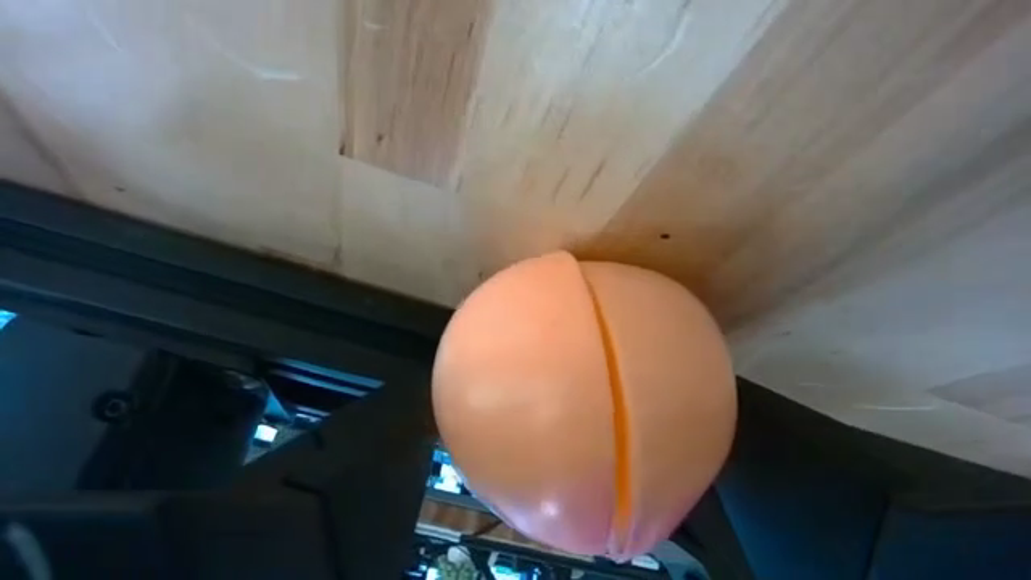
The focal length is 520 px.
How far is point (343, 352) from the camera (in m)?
0.12
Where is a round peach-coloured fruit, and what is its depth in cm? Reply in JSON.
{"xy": [583, 405], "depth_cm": 7.5}
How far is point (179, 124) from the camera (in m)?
0.09
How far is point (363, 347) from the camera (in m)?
0.12
